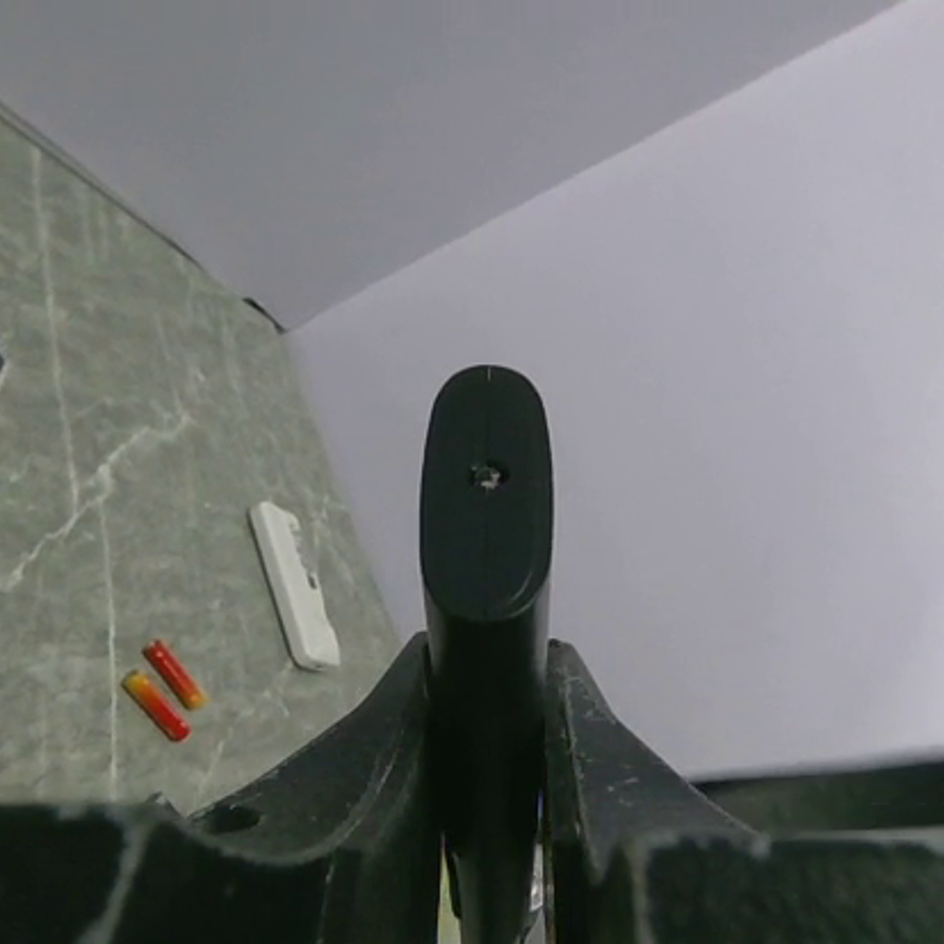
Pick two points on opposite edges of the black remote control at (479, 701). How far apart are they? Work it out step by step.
Physical size ≈ 1.2 cm
Opposite edges: (432, 701), (541, 701)
Size in the image = 541 − 432 = 109 px
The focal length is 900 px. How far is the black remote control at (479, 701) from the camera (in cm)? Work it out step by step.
Depth = focal length × physical size / size in the image = 900 × 1.2 / 109 = 9.9 cm
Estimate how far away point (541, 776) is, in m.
0.089
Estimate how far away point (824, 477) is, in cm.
82.7
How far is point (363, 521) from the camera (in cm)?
91.7
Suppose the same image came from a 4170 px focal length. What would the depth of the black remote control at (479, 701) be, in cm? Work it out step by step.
Depth = focal length × physical size / size in the image = 4170 × 1.2 / 109 = 45.9 cm
